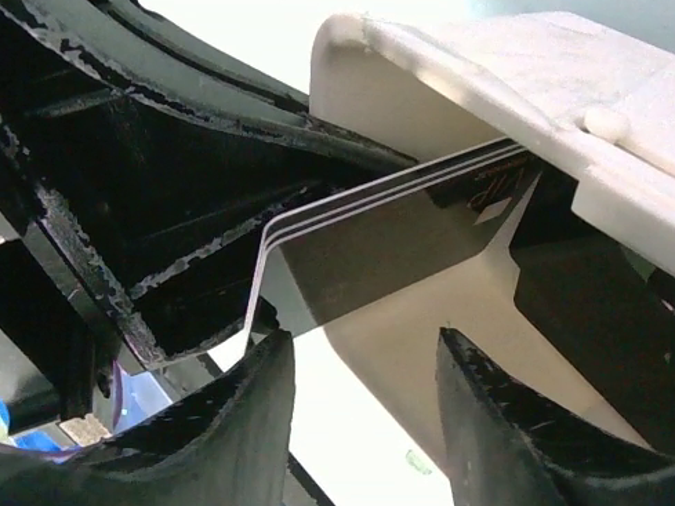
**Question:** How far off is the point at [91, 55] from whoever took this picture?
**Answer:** 9.3 centimeters

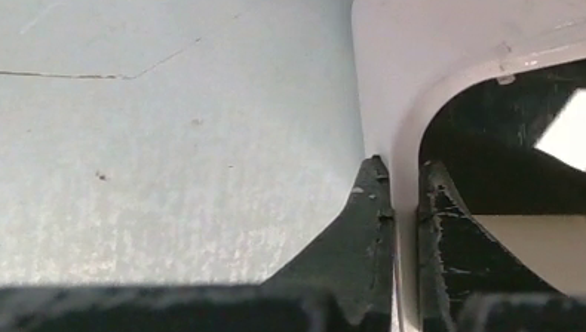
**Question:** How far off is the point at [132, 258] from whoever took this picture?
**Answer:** 17.6 centimeters

